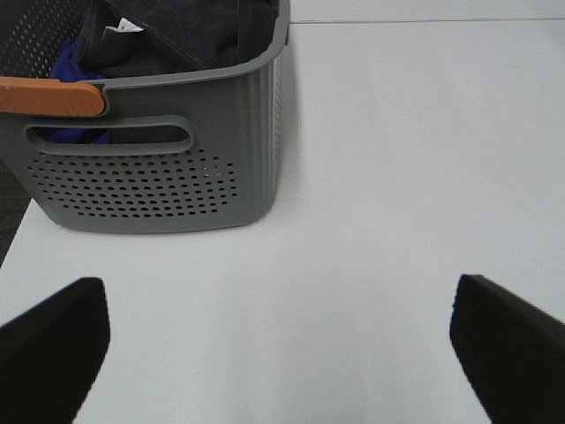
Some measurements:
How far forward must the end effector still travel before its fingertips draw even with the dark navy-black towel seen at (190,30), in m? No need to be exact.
About 0.38 m, forward only.
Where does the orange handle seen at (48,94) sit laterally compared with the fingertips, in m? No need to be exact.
0.15 m to the left or so.
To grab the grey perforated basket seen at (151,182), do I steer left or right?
Left.
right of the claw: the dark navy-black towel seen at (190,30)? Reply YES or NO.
NO
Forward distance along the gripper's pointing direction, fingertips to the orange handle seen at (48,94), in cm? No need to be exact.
Estimated 19 cm.
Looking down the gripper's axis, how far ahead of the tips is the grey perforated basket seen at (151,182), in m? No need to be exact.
Something like 0.25 m.
